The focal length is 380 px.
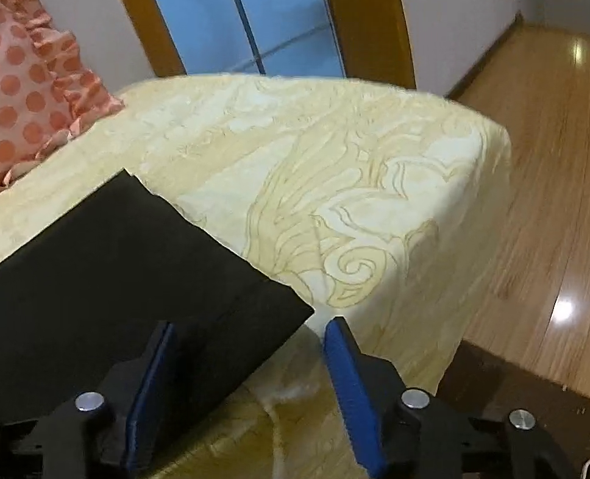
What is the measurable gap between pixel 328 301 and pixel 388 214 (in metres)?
0.053

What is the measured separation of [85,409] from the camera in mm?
66

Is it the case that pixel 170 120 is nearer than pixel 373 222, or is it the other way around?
pixel 373 222

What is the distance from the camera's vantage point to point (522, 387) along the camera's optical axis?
1.099ft

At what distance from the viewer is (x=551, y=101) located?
1656 millimetres

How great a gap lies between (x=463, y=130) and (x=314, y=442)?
7.25 inches

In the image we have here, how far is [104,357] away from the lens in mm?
126

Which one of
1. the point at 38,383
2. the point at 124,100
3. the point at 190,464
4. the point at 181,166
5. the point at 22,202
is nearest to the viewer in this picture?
the point at 190,464

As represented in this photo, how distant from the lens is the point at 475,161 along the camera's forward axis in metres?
0.188

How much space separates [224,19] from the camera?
1.066m

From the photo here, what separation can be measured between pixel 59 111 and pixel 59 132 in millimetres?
41

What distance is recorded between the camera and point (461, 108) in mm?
220

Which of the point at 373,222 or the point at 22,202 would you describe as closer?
the point at 373,222

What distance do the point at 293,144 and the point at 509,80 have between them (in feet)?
7.823

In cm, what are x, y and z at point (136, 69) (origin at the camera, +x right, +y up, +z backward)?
(-29.8, 33.0, -62.5)

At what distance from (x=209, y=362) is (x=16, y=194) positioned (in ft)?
1.125

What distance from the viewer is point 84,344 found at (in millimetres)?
133

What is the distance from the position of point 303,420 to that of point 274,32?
1.365 m

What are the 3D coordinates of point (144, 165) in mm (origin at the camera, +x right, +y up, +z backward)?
(-112, 56, -263)

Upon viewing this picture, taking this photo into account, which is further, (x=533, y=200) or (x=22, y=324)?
(x=533, y=200)

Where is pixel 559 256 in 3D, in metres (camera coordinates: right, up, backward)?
(0.836, -0.055, -0.967)

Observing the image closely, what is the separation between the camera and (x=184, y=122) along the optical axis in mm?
305

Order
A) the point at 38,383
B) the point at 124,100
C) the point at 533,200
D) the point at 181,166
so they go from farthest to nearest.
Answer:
the point at 533,200 → the point at 124,100 → the point at 181,166 → the point at 38,383
